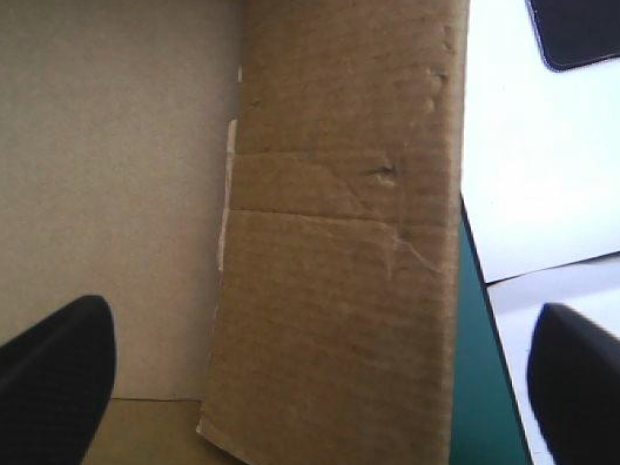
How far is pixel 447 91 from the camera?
16.2 cm

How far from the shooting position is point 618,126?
0.287 m

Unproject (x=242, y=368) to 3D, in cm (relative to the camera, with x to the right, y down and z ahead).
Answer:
(-2.4, 4.8, 21.2)

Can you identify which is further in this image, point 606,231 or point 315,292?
point 606,231

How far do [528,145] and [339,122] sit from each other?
140 millimetres

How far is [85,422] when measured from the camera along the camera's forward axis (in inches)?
4.44

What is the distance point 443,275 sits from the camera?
0.523 ft

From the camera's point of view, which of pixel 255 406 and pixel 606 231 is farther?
pixel 606 231

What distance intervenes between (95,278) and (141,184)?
0.148 ft

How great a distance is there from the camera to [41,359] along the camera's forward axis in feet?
0.313

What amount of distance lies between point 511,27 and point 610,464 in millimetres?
242

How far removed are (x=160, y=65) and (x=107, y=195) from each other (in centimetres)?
6.3

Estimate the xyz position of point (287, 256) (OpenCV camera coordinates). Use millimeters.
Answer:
(-8, 8, 202)

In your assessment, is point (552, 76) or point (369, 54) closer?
point (369, 54)

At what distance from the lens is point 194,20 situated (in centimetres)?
25.8

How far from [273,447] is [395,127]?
0.112m

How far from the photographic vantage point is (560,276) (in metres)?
0.287

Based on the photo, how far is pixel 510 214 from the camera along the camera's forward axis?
0.288 meters

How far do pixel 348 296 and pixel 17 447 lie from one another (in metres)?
0.108

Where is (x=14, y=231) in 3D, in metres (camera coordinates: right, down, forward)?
(-0.128, -0.001, 0.256)

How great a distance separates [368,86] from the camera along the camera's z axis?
18.2 centimetres
